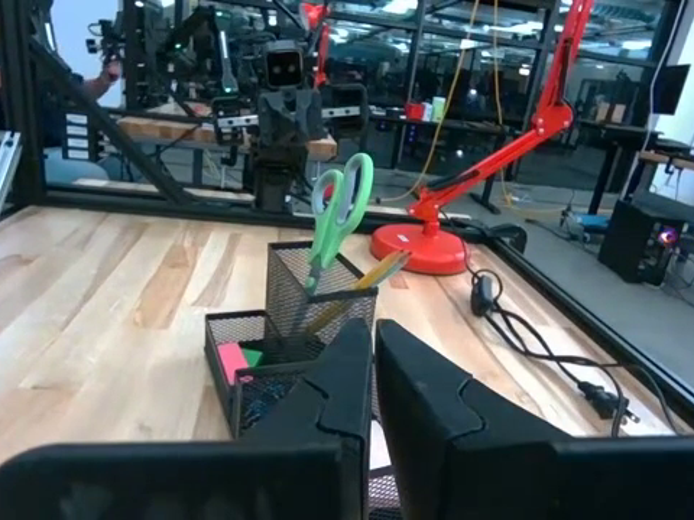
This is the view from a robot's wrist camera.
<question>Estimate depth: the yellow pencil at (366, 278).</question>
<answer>315 mm</answer>
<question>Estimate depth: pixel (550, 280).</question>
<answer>643 mm</answer>
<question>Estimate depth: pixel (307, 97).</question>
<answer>551 mm</answer>
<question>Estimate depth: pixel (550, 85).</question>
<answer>646 mm</answer>
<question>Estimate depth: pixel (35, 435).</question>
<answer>296 mm</answer>
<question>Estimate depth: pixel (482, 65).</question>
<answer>4064 mm</answer>
